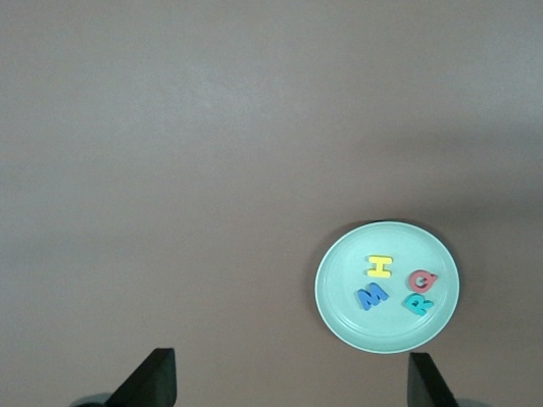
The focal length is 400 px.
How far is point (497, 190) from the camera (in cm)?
53.4
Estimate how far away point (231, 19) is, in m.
0.493
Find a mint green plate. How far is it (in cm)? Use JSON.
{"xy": [386, 329], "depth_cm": 58.7}
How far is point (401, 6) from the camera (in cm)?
48.2
